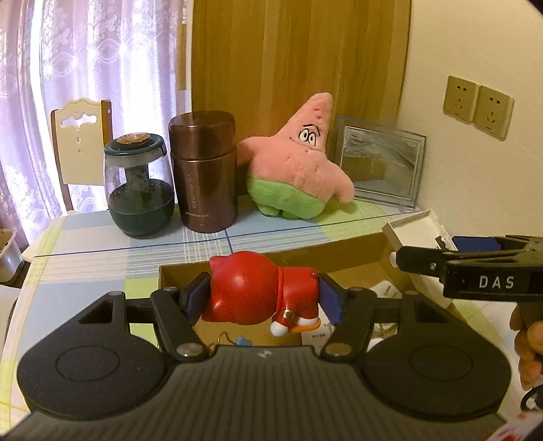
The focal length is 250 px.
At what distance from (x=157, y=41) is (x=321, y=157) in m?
1.072

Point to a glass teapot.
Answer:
[138, 190]

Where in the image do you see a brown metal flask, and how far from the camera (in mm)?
(205, 176), 388 mm

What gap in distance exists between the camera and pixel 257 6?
33.7 cm

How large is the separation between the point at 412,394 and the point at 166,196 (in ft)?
1.426

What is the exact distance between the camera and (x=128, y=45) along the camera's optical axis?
892 mm

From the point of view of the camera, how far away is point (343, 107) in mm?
504

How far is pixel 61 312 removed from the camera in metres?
0.252

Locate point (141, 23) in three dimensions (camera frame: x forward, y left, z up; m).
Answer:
(0.844, 0.595, 0.920)

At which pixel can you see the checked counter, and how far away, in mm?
(84, 258), 345 mm

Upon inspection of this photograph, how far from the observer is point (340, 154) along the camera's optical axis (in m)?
0.527

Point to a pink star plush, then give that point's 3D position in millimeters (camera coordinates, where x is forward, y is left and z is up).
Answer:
[298,166], at (408, -55, 80)

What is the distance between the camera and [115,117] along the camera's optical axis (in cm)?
105.2

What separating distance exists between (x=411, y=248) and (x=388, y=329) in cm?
16.6

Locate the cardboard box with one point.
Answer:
[356,244]

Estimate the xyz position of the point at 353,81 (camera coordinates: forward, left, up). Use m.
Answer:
(0.476, -0.192, 0.293)

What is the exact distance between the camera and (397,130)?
1.613 feet

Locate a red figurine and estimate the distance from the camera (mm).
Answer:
[250,292], 127 mm

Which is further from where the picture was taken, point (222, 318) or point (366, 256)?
point (366, 256)

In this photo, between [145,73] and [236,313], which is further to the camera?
[145,73]

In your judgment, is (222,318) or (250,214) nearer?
(222,318)

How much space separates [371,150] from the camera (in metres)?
0.512

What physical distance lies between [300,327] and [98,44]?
1352 millimetres
